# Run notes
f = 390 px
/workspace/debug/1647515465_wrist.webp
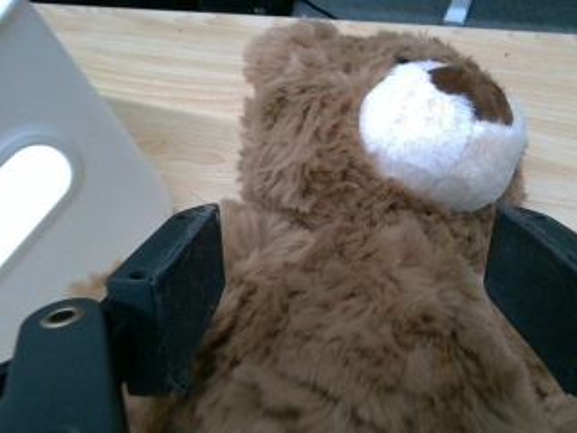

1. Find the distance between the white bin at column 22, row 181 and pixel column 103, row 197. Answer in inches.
roughly 1.5 inches
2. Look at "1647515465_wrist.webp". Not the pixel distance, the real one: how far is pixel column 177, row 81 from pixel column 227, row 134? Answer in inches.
roughly 3.6 inches
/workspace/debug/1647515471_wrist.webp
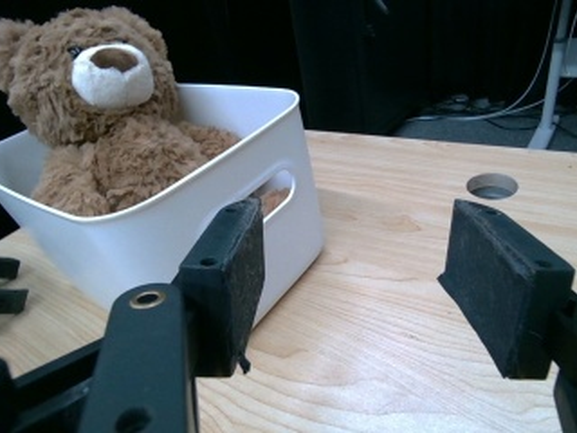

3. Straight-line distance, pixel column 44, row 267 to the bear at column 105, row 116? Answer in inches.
roughly 9.3 inches
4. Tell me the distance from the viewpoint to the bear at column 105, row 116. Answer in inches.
roughly 12.9 inches
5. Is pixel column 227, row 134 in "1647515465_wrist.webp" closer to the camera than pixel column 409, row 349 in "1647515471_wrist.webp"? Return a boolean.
false
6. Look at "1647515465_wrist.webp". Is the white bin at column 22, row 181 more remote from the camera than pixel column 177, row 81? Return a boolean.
false
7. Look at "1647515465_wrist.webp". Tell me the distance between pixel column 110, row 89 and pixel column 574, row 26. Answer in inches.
roughly 57.7 inches
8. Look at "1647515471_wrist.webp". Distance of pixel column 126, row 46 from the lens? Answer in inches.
roughly 13.1 inches
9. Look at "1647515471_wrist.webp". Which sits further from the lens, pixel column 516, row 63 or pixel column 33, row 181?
pixel column 516, row 63
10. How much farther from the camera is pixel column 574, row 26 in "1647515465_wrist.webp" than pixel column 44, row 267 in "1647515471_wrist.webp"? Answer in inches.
28.7 inches
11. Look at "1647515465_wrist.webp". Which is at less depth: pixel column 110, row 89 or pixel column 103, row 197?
pixel column 103, row 197
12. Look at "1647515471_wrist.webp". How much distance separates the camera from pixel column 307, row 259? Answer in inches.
roughly 13.4 inches
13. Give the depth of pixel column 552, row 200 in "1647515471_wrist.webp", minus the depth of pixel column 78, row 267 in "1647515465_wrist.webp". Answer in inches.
5.9 inches
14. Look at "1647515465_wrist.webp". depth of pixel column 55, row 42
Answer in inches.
roughly 6.6 inches
